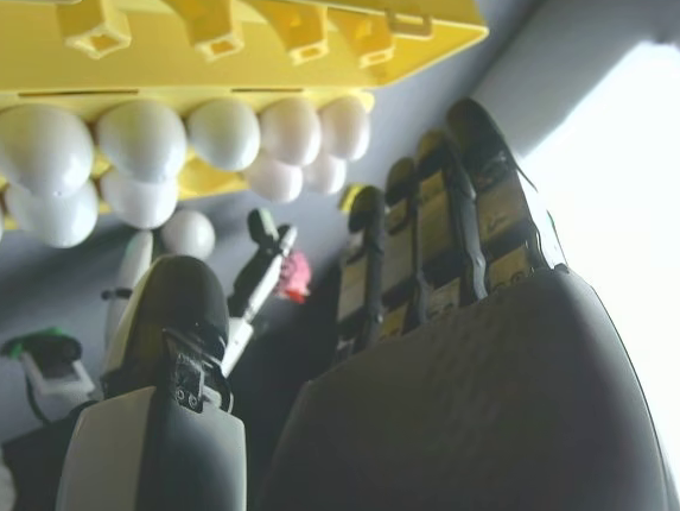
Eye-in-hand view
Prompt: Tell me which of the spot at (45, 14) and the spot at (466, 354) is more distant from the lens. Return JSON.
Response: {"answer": "spot at (45, 14)"}

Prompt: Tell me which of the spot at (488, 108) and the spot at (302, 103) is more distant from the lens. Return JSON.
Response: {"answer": "spot at (488, 108)"}

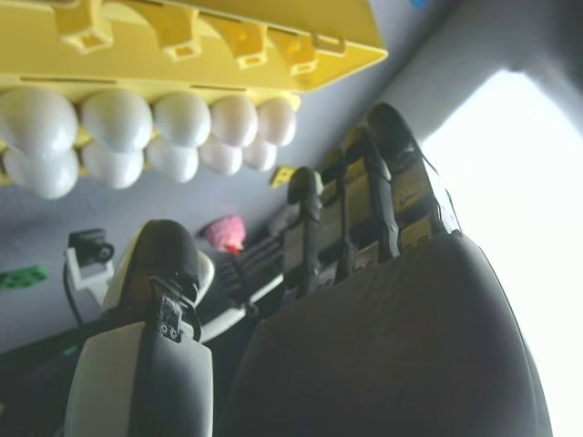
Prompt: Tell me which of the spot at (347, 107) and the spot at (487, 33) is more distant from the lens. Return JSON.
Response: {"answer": "spot at (347, 107)"}

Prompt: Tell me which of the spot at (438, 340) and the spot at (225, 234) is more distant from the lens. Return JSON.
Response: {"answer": "spot at (225, 234)"}

